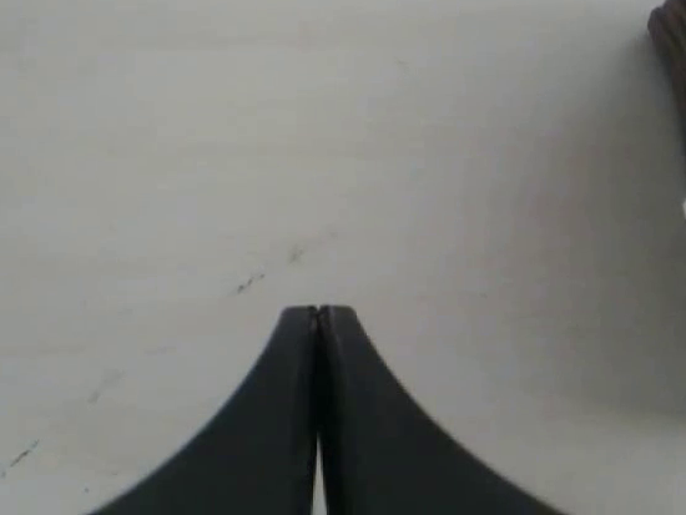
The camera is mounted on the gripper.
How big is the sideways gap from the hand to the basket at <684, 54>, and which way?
177 millimetres right

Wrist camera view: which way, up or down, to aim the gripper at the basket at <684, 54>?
up

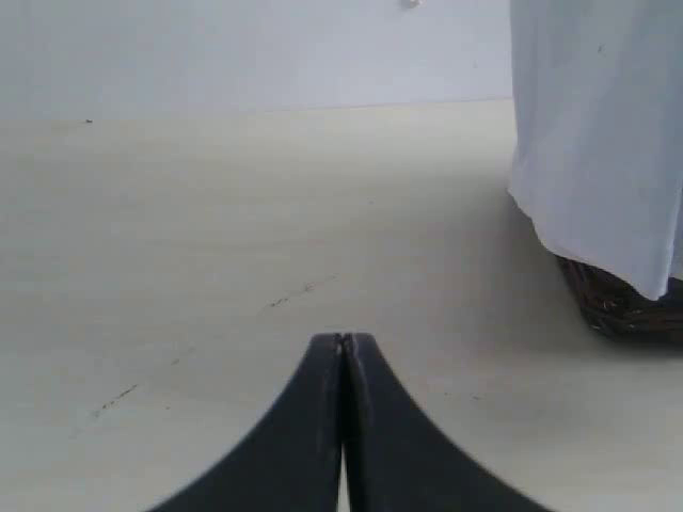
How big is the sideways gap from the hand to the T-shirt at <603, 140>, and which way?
130 millimetres right

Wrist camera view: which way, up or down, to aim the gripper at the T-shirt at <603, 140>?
up

